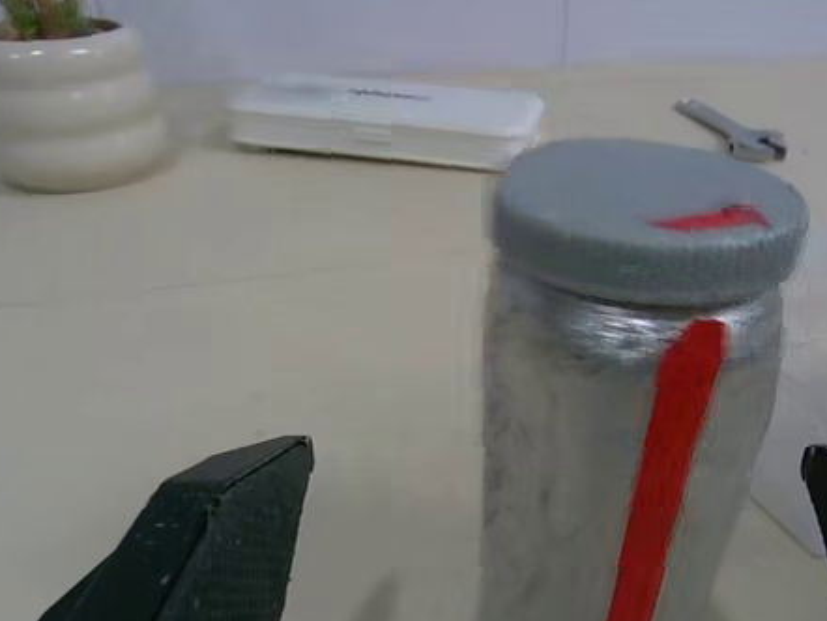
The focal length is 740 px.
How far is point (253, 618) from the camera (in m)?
0.078
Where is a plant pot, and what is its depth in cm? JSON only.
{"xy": [58, 100], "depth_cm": 36.3}
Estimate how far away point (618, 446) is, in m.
0.116
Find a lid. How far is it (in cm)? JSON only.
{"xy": [648, 217], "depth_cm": 10.8}
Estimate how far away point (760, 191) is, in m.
0.118
